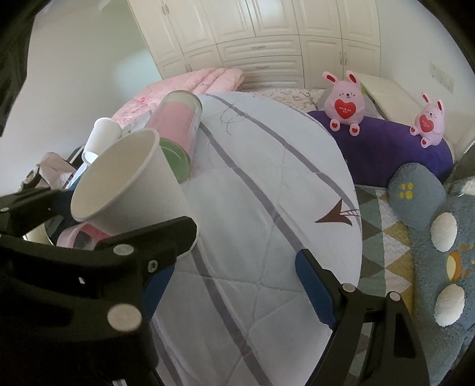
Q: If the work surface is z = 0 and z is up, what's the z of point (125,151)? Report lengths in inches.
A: about 3.0 inches
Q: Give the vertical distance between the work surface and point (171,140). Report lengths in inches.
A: about 1.9 inches
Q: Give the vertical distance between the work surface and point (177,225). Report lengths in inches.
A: about 2.4 inches
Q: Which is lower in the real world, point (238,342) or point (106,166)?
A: point (238,342)
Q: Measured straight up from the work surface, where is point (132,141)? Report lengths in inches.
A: about 3.1 inches
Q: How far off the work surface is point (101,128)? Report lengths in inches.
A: about 2.1 inches
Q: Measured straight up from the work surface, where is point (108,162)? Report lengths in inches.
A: about 3.0 inches
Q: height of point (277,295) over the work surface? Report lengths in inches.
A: about 0.0 inches
